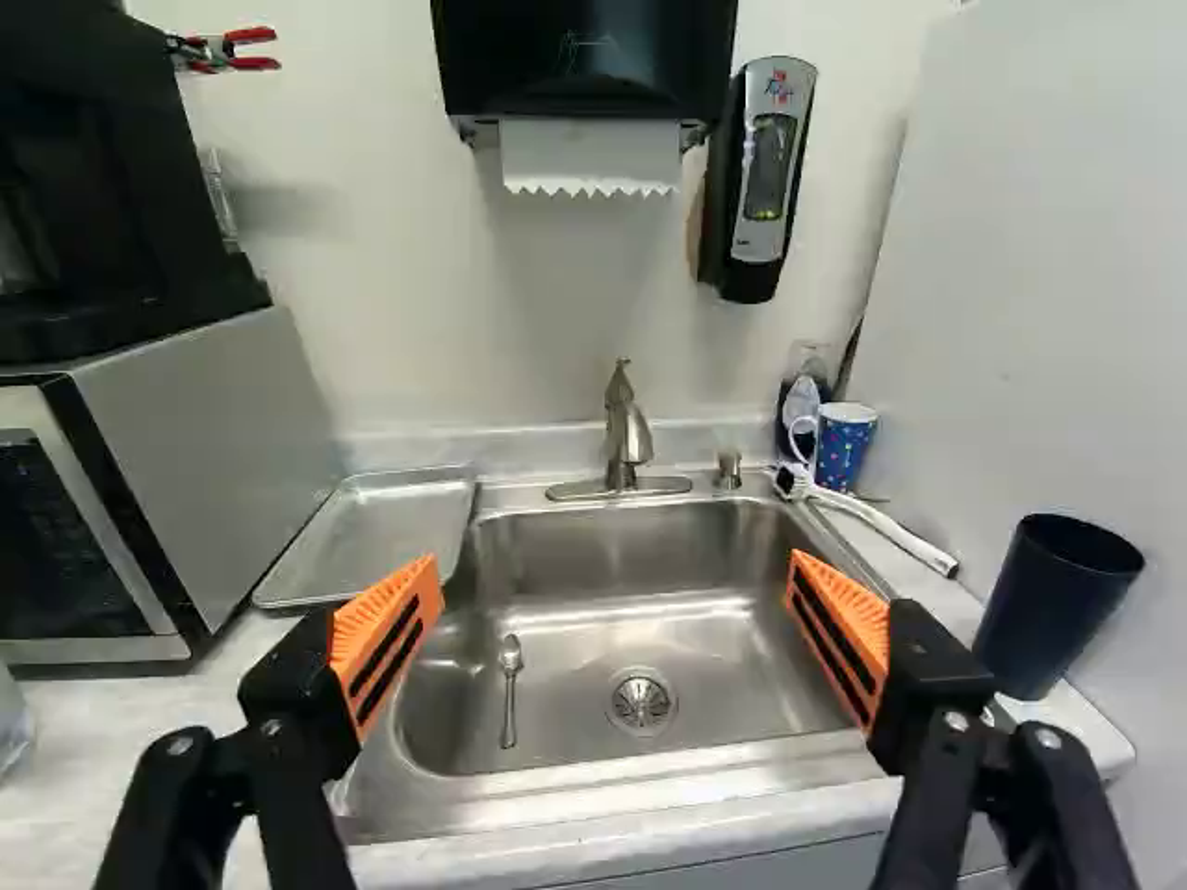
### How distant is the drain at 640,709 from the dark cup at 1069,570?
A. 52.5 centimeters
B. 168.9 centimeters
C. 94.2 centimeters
A

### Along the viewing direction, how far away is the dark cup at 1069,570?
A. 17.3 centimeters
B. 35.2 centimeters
B

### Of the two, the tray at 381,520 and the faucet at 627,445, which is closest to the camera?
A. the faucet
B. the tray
A

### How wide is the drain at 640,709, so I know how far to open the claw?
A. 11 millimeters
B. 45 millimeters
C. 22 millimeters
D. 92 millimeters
D

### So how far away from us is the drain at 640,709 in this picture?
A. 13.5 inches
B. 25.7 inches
B

